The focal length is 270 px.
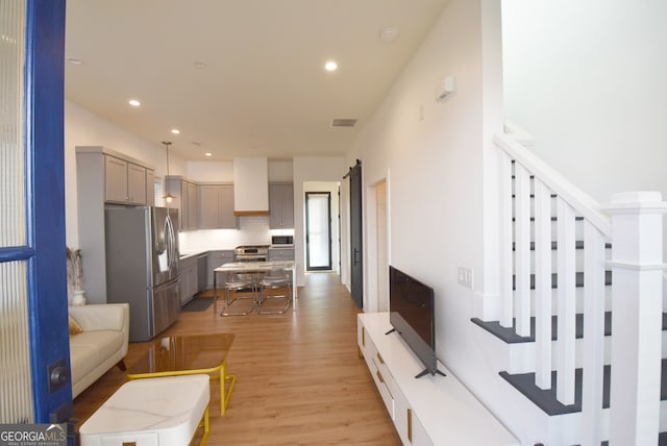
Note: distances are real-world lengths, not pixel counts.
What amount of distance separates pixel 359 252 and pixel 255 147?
3025 millimetres

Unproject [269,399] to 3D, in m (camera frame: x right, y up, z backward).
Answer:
(-0.57, -1.56, -2.41)

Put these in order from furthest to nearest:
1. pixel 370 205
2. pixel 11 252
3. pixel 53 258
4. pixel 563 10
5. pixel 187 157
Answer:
pixel 187 157 → pixel 370 205 → pixel 563 10 → pixel 53 258 → pixel 11 252

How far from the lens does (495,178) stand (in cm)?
156

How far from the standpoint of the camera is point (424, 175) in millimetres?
2312

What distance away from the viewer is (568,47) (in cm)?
243

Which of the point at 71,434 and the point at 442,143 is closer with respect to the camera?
the point at 71,434

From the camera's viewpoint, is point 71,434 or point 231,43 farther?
point 231,43

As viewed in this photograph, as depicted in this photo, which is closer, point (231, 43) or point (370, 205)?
point (231, 43)

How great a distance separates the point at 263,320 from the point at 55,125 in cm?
401

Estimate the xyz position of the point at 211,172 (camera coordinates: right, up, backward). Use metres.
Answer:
(-3.05, 1.26, -6.80)

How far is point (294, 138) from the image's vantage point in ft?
16.5

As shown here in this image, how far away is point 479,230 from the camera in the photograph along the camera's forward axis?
161 centimetres

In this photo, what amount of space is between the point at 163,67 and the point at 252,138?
2332 millimetres

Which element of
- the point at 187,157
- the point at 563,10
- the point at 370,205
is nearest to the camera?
the point at 563,10

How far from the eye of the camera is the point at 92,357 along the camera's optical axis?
246cm

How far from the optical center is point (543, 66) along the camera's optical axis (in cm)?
258

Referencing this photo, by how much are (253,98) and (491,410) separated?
371 cm

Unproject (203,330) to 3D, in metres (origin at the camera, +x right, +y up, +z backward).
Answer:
(-1.89, -1.58, -3.98)

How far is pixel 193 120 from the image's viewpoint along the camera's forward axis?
4078mm

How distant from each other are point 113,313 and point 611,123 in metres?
4.93

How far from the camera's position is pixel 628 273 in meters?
0.86

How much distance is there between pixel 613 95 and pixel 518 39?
1.07 m
